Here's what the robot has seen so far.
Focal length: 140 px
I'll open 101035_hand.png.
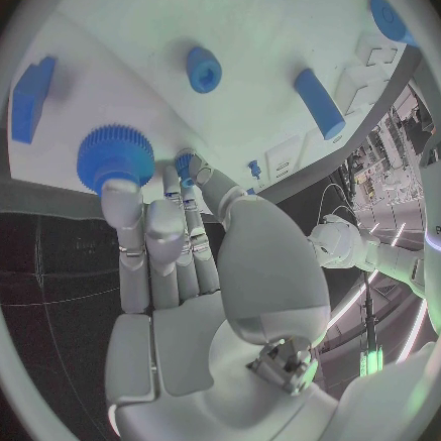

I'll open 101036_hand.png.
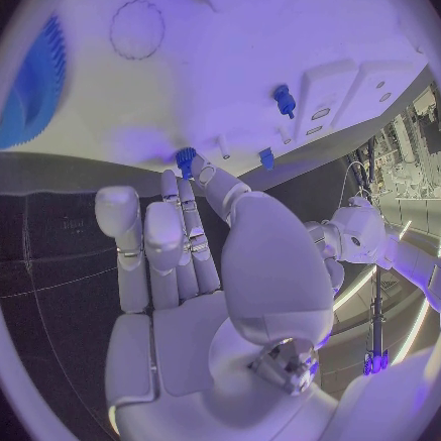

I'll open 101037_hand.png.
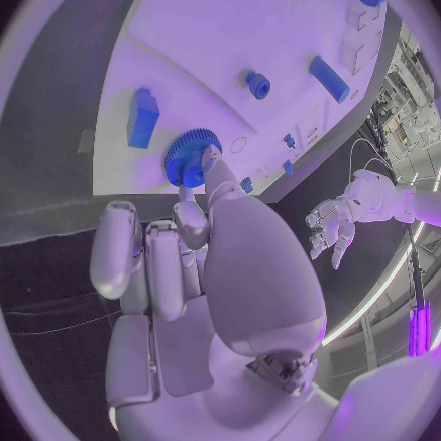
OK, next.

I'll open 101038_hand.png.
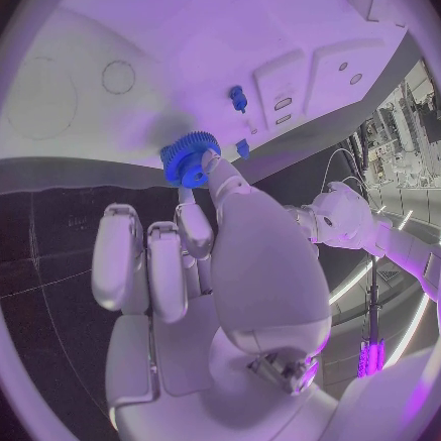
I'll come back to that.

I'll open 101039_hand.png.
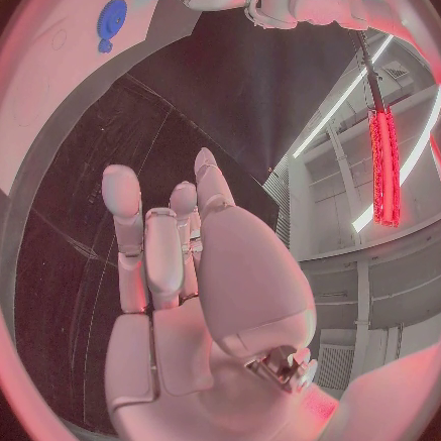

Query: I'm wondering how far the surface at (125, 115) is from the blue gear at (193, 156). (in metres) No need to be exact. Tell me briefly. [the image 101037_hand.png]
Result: About 0.06 meters apart.
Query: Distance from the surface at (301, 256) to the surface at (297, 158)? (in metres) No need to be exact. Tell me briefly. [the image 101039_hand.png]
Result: About 1.52 meters, straight-line.
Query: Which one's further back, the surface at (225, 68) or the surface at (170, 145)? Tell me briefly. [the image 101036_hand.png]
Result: The surface at (170, 145) is the farther one.
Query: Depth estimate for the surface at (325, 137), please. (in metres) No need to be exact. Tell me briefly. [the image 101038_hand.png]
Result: Roughly 0.31 meters from the viewpoint.
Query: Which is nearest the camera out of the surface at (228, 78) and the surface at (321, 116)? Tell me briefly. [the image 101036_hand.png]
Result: The surface at (228, 78) is closest.
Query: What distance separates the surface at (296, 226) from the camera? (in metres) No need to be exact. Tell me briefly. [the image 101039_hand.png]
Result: Around 1.75 meters.
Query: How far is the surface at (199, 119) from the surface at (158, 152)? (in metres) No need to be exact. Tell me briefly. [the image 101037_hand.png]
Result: They're about 0.04 meters apart.
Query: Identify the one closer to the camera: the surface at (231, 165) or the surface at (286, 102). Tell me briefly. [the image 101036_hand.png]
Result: That would be the surface at (286, 102).
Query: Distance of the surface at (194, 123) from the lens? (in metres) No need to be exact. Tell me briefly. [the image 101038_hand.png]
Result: It's roughly 0.14 meters from the lens.
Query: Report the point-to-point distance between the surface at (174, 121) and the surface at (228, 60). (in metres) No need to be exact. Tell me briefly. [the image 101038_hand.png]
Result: My estimate is 0.07 meters.
